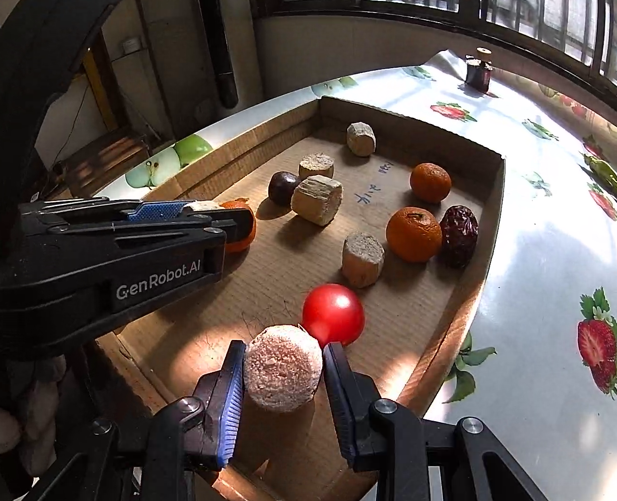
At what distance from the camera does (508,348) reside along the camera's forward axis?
140 mm

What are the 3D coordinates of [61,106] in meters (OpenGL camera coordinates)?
(-1.460, 0.932, -1.159)

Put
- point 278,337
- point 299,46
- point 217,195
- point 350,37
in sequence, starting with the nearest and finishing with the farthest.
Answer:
point 278,337, point 217,195, point 350,37, point 299,46

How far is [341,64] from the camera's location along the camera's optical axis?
4.609ft

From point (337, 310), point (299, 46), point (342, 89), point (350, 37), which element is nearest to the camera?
point (337, 310)

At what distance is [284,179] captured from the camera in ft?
0.687

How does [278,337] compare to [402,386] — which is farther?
[402,386]

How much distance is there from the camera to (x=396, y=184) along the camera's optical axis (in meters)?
0.236

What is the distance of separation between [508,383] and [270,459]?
0.437 ft

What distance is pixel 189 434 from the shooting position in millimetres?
62

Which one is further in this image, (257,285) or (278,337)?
(257,285)

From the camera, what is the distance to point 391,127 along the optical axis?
0.881 ft

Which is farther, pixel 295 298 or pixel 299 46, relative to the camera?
pixel 299 46

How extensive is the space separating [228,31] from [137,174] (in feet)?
5.512

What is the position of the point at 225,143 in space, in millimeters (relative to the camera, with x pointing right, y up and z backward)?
(-68, 91, -229)

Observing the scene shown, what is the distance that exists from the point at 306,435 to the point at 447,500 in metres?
0.080

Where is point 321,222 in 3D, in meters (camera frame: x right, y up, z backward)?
(0.009, 0.018, -0.194)

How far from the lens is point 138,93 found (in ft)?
4.786

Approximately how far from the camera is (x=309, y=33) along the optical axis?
4.515 feet

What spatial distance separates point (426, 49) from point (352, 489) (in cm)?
149.8

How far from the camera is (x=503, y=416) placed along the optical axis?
0.114 m

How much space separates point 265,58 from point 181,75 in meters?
0.575

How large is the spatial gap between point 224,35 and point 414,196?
176.0 centimetres
